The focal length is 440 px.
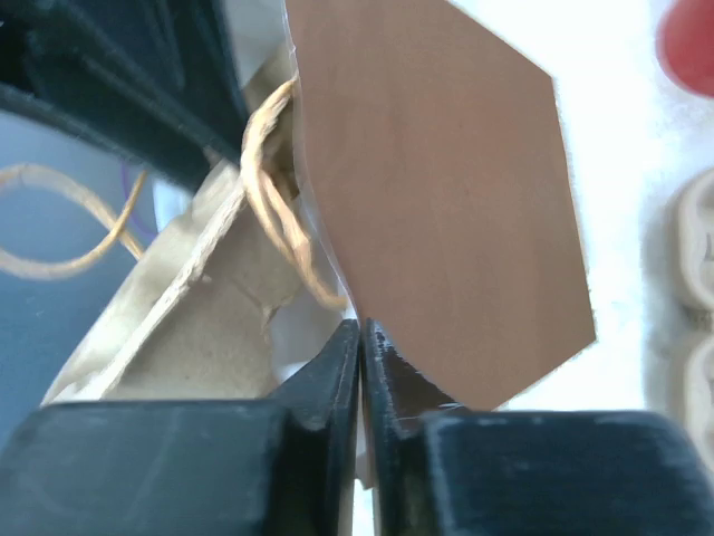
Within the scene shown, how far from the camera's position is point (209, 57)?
165mm

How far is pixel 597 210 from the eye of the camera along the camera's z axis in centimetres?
37.5

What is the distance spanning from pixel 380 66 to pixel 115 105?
4.26 inches

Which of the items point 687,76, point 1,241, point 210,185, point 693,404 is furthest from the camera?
point 1,241

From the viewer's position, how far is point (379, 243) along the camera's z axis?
0.531 ft

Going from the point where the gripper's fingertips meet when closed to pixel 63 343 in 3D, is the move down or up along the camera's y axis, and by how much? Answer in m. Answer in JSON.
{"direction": "down", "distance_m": 0.068}

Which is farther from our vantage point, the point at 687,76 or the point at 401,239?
the point at 687,76

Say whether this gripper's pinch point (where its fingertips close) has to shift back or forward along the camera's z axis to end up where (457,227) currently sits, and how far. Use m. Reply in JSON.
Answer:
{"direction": "forward", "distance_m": 0.045}

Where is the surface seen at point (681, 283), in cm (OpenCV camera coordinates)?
(22.2, 0.6, 30.5)

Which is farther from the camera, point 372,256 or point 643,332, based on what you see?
point 643,332

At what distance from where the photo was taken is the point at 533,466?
3.1 centimetres

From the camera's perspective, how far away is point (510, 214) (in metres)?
0.23

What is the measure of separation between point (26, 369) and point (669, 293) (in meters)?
0.73

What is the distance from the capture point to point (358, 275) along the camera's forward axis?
15.3 centimetres

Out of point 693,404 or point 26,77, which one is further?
point 693,404

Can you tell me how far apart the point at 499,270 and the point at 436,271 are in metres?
0.05

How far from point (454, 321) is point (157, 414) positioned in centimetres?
16.0

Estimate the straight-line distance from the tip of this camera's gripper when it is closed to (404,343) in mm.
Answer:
22

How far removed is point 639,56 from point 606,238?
0.16 m

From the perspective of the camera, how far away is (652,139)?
0.36m

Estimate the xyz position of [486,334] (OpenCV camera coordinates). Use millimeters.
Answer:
(55, 27, 200)

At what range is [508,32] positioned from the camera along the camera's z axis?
0.40 m

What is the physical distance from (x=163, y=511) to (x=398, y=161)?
16.0 cm

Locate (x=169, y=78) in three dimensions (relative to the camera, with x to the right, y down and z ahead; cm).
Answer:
(-6.8, -6.8, 15.0)

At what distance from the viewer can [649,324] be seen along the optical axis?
1.180 feet

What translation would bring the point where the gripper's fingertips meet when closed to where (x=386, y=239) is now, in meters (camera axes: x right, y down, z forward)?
(0.009, -0.031, 0.015)

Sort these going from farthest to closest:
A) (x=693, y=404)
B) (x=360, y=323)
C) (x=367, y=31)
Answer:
1. (x=693, y=404)
2. (x=367, y=31)
3. (x=360, y=323)
